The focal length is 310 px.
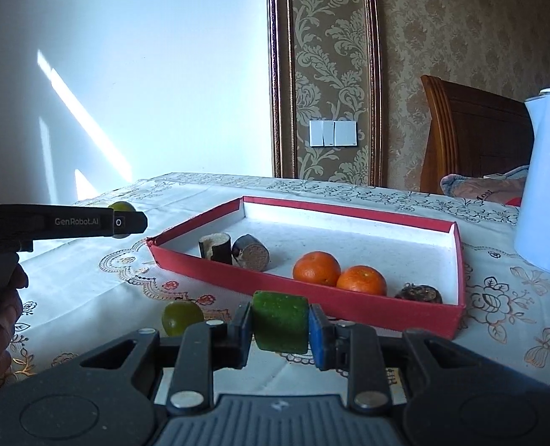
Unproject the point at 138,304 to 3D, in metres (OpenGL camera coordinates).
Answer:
(-0.133, -0.079, -0.279)

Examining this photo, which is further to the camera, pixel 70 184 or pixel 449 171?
pixel 449 171

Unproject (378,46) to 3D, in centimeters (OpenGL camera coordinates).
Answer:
(38.2, 65.9, -98.9)

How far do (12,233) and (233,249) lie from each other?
23.3 centimetres

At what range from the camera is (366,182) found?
1141 mm

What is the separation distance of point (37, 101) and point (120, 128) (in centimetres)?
37.5

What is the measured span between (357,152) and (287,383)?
101.8cm

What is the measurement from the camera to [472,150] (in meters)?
1.123

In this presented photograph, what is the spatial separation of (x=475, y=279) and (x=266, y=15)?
0.995 meters

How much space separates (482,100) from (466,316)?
1.380 metres

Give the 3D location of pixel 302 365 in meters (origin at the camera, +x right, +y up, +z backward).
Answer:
(0.019, -0.100, -0.204)

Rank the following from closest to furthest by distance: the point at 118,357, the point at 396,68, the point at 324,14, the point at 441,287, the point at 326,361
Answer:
the point at 118,357
the point at 326,361
the point at 441,287
the point at 324,14
the point at 396,68

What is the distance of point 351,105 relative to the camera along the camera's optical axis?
1037mm

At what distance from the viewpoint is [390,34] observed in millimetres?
1031

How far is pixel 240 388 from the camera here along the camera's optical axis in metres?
0.185

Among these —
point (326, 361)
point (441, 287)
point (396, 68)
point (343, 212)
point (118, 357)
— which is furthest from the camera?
point (396, 68)

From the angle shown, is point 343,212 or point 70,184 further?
point 70,184

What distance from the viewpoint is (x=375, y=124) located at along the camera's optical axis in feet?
3.532

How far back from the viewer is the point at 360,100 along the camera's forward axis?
40.97 inches

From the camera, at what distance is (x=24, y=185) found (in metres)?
0.911

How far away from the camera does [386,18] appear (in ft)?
3.296

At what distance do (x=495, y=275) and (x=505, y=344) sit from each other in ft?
0.410

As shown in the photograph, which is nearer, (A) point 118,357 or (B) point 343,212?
(A) point 118,357
